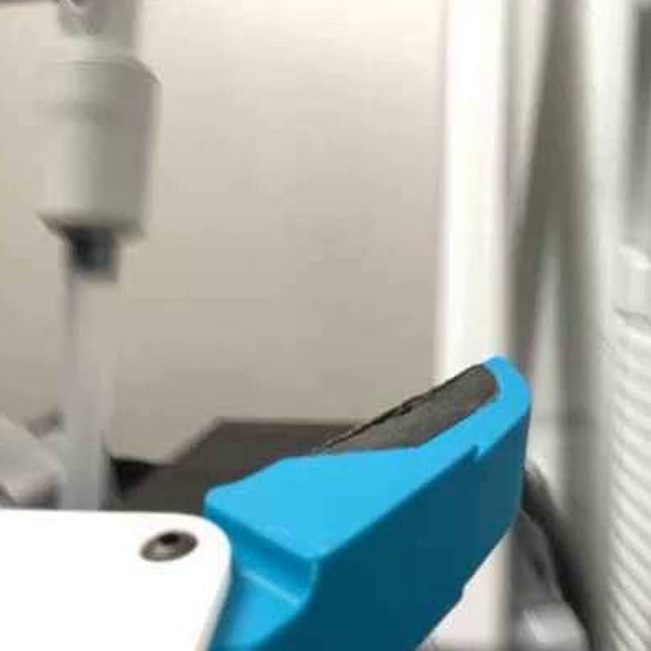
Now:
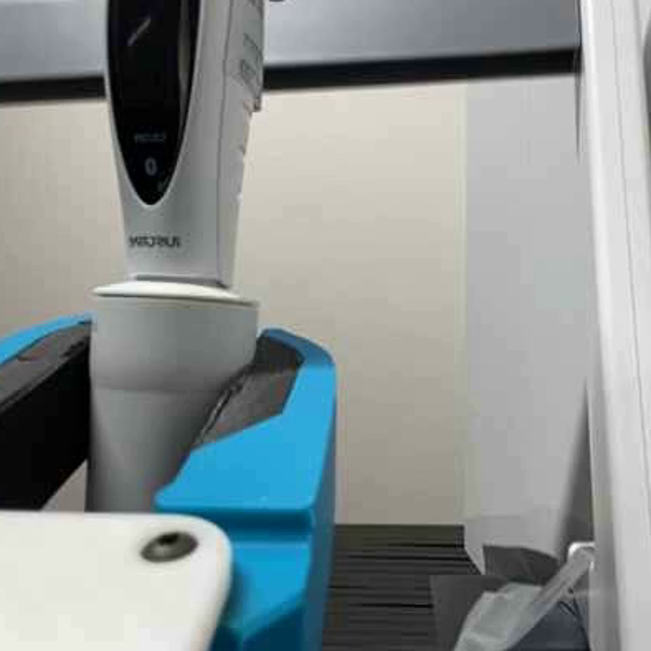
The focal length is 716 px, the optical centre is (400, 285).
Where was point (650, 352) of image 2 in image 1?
[492, 246]
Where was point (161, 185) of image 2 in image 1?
moved
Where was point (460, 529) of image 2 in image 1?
hidden
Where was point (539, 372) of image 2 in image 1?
hidden
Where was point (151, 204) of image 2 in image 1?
moved
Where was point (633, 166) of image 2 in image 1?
[491, 48]
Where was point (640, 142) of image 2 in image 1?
[500, 22]
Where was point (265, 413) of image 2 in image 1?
on the gripper
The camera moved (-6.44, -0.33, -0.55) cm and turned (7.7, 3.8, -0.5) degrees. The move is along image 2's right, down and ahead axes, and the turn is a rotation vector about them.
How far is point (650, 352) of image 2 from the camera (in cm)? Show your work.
Same point in image 1: (492, 246)
Lens distortion: small
Corrected for the turn = (492, 246) rotated by (-7.7, -3.8, 0.5) degrees = (444, 343)
Parallax in x = 444 - 650 = -206 px
Pixels from centre = 444 - 400 = 44 px
Depth = (focal length · move right - pixels from centre · move ahead) / parallax = (716 · (-6.44) - 44 · (-0.55)) / (-206) = (-4611.04 - (-24.2)) / (-206) = -4586.84 / (-206) = 22.3 cm
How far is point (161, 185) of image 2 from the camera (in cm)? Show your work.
Same point in image 1: it moved, so can't triangulate
Depth by eye ≈ 11.4 cm
